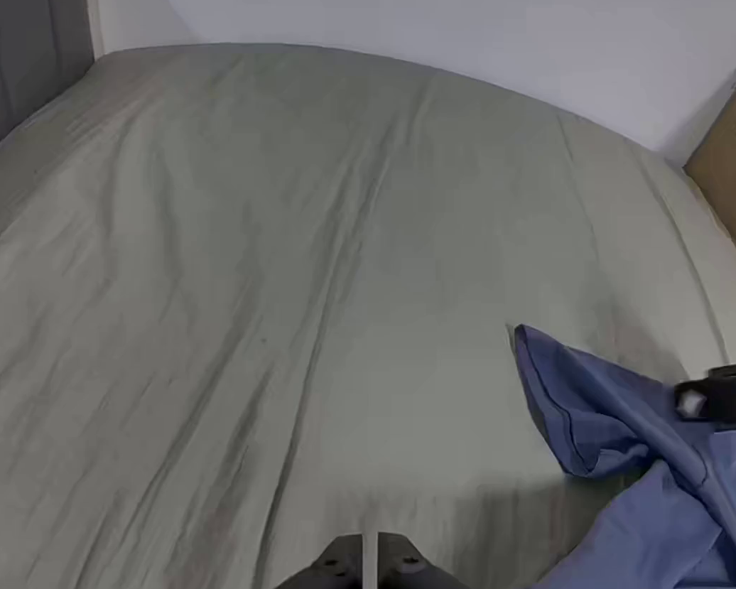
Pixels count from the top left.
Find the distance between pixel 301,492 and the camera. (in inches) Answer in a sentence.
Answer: The z-distance from the camera to pixel 301,492 is 8.4 inches.
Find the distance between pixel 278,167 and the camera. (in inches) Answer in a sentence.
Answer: The z-distance from the camera to pixel 278,167 is 16.6 inches.
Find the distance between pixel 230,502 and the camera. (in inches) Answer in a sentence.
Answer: The z-distance from the camera to pixel 230,502 is 7.9 inches.
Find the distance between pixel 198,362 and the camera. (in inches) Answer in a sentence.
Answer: The z-distance from the camera to pixel 198,362 is 10.1 inches.
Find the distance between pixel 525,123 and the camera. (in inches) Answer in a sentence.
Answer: The z-distance from the camera to pixel 525,123 is 26.6 inches.
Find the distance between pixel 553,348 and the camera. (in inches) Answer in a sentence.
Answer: The z-distance from the camera to pixel 553,348 is 12.1 inches.
